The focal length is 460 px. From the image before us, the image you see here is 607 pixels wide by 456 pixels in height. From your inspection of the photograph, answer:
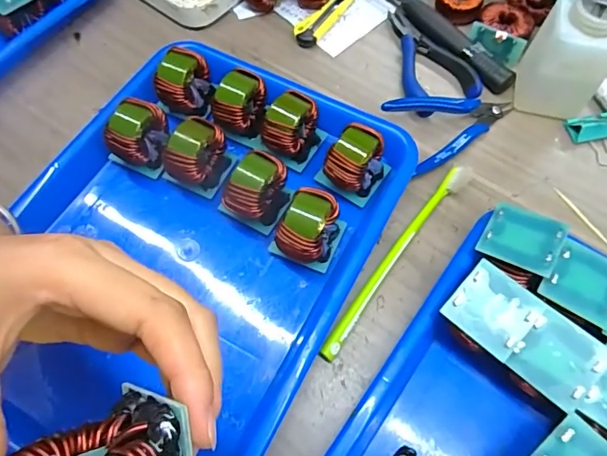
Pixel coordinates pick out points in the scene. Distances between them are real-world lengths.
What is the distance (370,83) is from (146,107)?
0.208m

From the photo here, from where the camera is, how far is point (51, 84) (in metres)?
0.428

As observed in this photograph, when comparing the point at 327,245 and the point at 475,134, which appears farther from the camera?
the point at 475,134

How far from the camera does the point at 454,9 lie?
44.9cm

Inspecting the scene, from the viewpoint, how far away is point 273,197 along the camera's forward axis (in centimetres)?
35.1

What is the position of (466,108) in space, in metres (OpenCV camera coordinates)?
(0.144, -0.105, 0.402)

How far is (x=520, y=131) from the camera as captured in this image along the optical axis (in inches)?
15.96

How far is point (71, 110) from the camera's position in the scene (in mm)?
413

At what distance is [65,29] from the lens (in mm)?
456

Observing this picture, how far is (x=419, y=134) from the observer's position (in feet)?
1.355

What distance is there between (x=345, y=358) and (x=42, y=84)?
37.1 centimetres

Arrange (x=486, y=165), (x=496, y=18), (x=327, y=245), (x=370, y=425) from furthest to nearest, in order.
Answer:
(x=496, y=18), (x=486, y=165), (x=327, y=245), (x=370, y=425)

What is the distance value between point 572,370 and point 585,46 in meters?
0.239

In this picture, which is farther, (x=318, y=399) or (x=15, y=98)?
(x=15, y=98)

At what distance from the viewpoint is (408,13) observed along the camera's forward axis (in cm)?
45.7

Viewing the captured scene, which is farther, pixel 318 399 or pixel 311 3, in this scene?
pixel 311 3

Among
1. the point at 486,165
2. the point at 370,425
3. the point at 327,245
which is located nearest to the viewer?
the point at 370,425

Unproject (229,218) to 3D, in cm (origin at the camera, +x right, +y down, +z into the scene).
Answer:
(-5.8, -0.8, 36.2)

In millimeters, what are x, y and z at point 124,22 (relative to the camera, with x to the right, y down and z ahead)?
(-184, -210, 469)

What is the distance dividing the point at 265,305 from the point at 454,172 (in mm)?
185

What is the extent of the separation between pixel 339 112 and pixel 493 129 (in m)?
0.141

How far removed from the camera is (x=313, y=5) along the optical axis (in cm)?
46.2

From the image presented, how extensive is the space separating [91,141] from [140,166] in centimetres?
4.7
